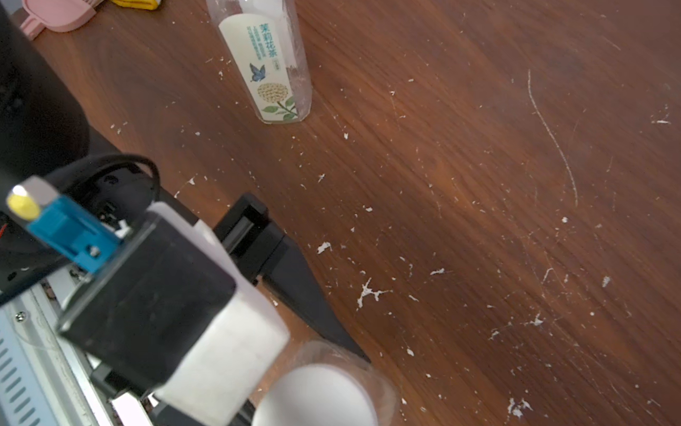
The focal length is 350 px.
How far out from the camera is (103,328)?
72 millimetres

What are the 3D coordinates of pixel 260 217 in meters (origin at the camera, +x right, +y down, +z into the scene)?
(-0.041, 0.003, 0.178)

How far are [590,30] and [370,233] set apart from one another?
323mm

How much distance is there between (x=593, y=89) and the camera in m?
0.40

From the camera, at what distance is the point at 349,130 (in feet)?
1.27

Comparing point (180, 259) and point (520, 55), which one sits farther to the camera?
point (520, 55)

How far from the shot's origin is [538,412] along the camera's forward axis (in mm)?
285

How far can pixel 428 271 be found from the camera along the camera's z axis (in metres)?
0.33

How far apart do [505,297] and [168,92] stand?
413mm

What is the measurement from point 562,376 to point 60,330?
0.35 metres

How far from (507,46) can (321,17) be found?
8.37 inches

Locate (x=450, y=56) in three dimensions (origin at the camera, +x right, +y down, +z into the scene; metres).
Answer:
(0.120, -0.158, 0.418)

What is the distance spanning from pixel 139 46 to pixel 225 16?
24.5cm

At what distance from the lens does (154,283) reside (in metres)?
0.08

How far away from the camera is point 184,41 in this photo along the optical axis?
44.3cm

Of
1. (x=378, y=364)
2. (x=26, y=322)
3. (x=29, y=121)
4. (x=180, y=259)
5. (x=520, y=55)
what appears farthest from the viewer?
(x=520, y=55)

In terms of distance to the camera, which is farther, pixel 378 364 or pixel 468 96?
pixel 468 96

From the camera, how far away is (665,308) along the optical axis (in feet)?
1.03

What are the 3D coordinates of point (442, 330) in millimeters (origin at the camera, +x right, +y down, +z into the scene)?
(89, 98, 310)

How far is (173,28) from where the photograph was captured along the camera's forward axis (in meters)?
0.45

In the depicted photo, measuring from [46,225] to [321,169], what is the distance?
30.2cm

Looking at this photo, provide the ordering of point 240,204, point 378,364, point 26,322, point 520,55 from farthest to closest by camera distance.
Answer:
1. point 520,55
2. point 26,322
3. point 378,364
4. point 240,204

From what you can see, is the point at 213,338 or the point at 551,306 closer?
the point at 213,338
